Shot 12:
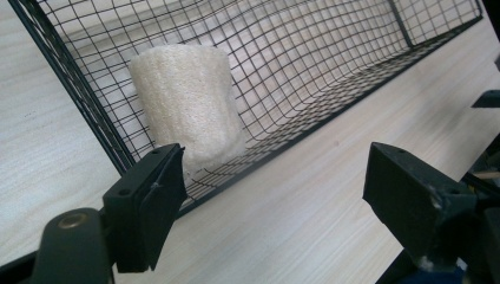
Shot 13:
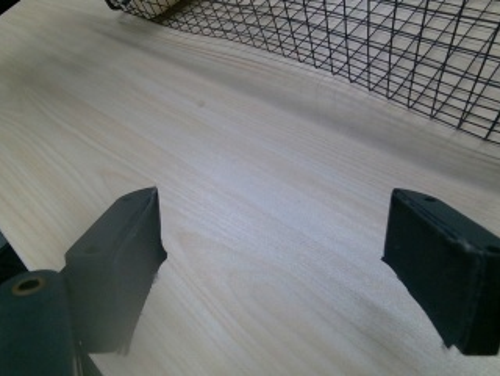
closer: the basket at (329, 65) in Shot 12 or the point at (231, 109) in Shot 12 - The point at (231, 109) in Shot 12.
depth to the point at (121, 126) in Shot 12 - 19 cm.
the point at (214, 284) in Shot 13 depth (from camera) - 16 cm.
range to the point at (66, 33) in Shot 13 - 35 cm.
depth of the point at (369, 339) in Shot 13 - 14 cm.
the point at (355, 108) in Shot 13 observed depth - 20 cm.
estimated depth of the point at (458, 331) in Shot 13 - 7 cm.
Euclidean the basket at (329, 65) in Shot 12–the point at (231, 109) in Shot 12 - 16 cm.
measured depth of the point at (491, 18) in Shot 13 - 21 cm.
